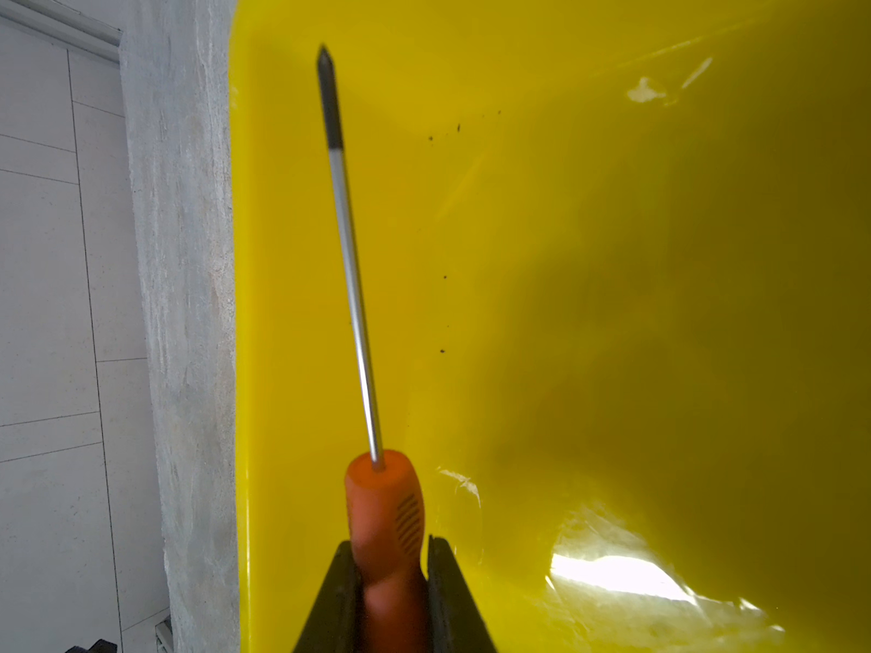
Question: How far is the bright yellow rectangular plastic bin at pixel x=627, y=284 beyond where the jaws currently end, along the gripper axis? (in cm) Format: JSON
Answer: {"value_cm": 3.4}

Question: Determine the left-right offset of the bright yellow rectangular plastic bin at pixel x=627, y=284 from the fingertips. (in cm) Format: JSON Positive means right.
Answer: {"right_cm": 6.4}

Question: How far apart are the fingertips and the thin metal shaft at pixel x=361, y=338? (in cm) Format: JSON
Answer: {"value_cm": 5.7}

